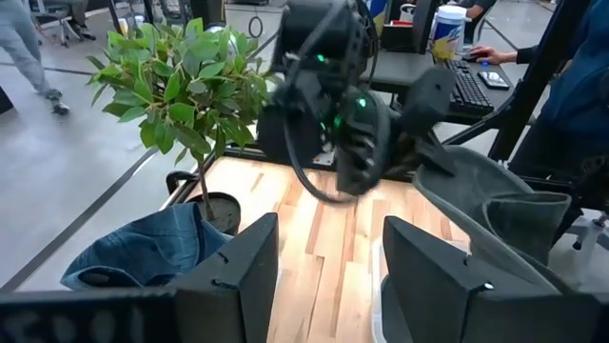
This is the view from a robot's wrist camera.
fingertips to the blue fabric at (153, 251) under 30 cm? Answer: no
What move in the plane normal to the approach direction makes the tool tip face the plant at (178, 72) head-on? Give it in centimeters. Answer: 16.5 left and 4.4 up
how far do I still have to push forward to be even with the plant
Give it in centimeters. Just the number. Answer: 28.9
